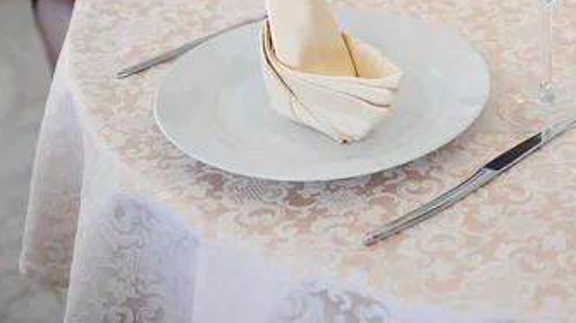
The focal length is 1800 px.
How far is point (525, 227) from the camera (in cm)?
126.4
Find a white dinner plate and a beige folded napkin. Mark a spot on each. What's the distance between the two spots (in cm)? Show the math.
White dinner plate: at (298, 152), depth ≈ 132.2 cm
Beige folded napkin: at (315, 45), depth ≈ 137.1 cm
Gap in the image plane ≈ 7.7 cm
Depth gap = 137.1 - 132.2 = 4.9 cm
Straight-line distance = sqrt(gap in the image plane^2 + depth gap^2) = sqrt(7.7^2 + 4.9^2) = 9.1 cm
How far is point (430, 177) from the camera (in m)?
1.317
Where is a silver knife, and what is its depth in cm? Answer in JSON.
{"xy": [473, 181], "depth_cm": 130.6}
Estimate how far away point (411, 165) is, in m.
1.329
